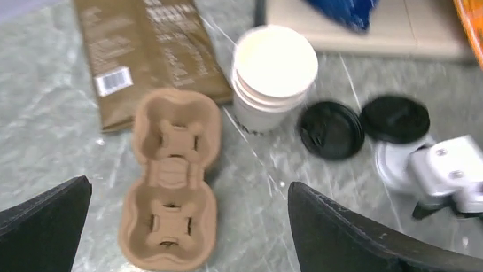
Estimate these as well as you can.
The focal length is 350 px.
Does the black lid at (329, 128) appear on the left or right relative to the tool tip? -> right
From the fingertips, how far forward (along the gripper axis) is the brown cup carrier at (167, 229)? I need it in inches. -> 4.2
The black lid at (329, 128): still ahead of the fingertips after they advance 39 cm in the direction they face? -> No.
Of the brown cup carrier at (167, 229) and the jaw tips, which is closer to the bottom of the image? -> The brown cup carrier at (167, 229).
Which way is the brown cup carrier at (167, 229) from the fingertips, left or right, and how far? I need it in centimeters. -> left by 3.5
